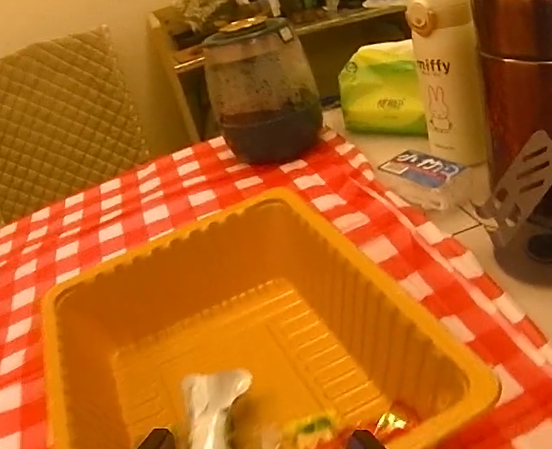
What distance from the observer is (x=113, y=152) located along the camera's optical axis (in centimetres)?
128.1

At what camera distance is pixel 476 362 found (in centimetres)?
23.9

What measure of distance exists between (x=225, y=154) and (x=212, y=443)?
18.71 inches

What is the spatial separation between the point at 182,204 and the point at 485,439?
0.43m

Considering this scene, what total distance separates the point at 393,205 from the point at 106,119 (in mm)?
951

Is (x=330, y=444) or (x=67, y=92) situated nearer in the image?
(x=330, y=444)

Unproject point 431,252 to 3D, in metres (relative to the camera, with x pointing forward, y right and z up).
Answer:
(0.419, 0.122, -0.020)

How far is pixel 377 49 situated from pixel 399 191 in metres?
0.23

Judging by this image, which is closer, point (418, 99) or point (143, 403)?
point (143, 403)

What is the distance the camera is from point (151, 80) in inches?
56.54

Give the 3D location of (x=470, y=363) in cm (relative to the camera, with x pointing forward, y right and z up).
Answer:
(23.9, 9.2, -6.2)

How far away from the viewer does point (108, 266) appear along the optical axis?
1.335 ft

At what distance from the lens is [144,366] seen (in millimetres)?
393

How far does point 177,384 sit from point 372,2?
1.07 meters

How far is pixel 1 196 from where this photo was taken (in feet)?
4.03

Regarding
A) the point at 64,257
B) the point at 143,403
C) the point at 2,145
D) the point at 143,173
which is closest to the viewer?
the point at 143,403

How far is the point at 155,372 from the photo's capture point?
1.265ft

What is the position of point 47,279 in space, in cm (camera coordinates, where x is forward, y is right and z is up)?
(55.5, -24.7, -5.4)

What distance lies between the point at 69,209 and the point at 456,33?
527mm

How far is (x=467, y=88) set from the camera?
0.50m

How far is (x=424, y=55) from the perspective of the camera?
49.7 cm

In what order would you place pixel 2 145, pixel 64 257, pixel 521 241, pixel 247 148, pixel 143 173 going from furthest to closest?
pixel 2 145, pixel 143 173, pixel 247 148, pixel 64 257, pixel 521 241

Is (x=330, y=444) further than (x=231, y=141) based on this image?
No
